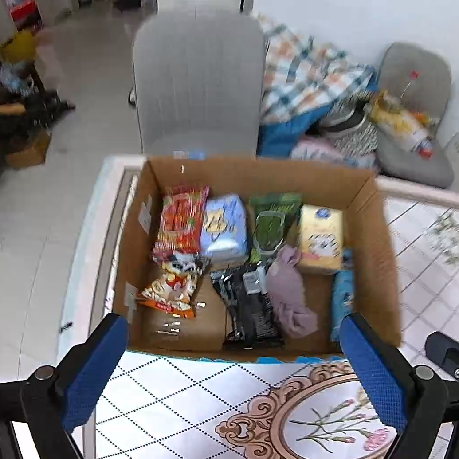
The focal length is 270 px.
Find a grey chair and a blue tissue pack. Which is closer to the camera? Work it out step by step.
Grey chair: at (194, 81), depth ≈ 67.6 cm
Blue tissue pack: at (223, 225), depth ≈ 38.3 cm
Depths: 38.3 < 67.6
Answer: blue tissue pack
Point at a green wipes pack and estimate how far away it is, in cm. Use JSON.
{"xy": [272, 221], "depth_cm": 37.0}
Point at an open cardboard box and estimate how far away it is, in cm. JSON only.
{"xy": [385, 245], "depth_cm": 30.9}
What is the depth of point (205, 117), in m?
0.774
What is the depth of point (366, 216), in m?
0.361
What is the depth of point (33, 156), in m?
1.257
